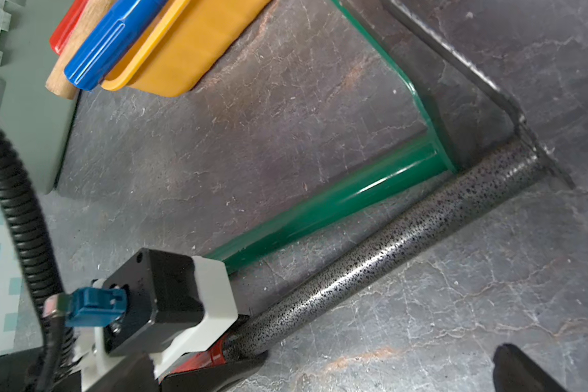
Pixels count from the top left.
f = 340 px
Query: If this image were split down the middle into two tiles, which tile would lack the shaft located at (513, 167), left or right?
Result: left
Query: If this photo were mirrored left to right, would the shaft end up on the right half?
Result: no
